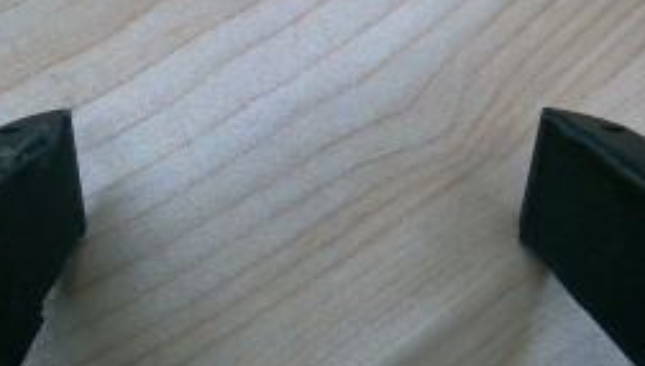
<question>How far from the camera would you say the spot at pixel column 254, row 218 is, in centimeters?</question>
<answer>10.0 cm</answer>
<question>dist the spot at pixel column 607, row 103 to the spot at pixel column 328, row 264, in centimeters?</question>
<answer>6.7 cm</answer>
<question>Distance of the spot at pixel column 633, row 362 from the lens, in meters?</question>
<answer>0.076 m</answer>
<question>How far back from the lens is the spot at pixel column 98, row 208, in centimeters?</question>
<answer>9.8 cm</answer>
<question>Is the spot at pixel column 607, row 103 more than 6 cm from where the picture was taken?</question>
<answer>yes</answer>
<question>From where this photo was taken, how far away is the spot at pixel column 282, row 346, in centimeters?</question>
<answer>9.3 cm</answer>
